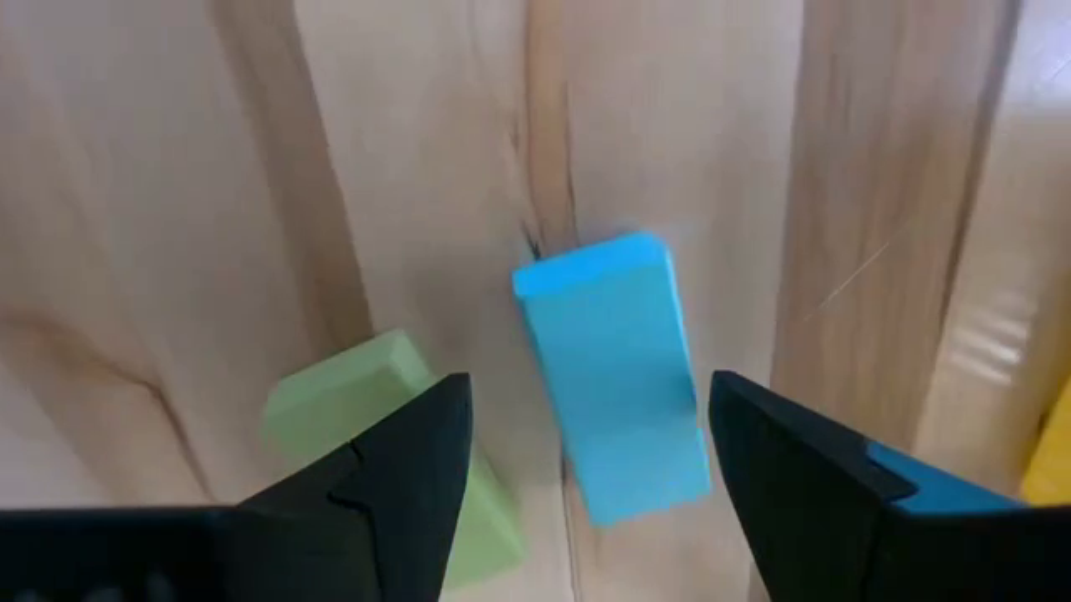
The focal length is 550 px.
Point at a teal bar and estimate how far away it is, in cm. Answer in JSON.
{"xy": [618, 377], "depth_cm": 11.2}
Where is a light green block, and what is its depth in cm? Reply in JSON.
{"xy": [355, 398], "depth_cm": 10.8}
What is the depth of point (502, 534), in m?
0.130
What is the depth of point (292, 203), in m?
0.103
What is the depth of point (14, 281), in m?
0.103
